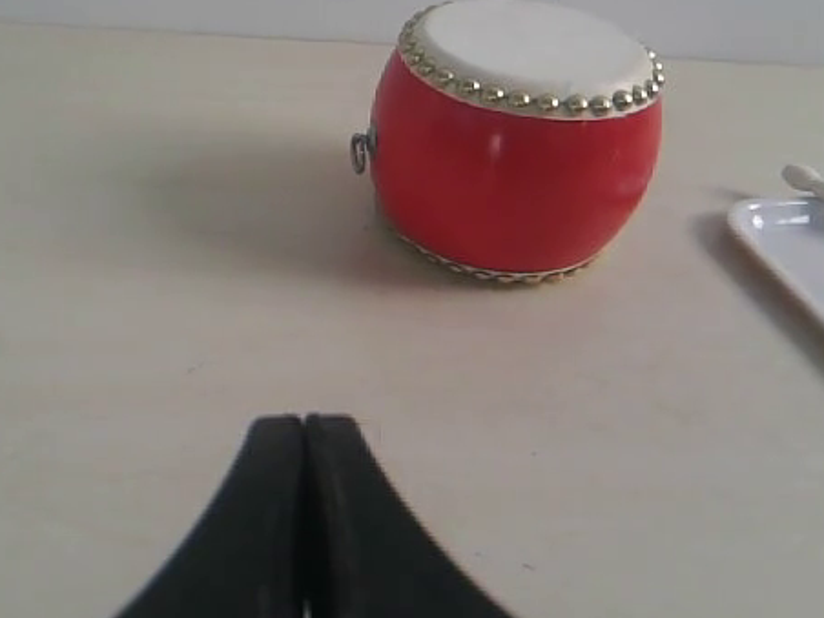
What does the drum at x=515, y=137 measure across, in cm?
Roughly 13.5 cm

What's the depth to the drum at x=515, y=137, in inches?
Roughly 15.1 in

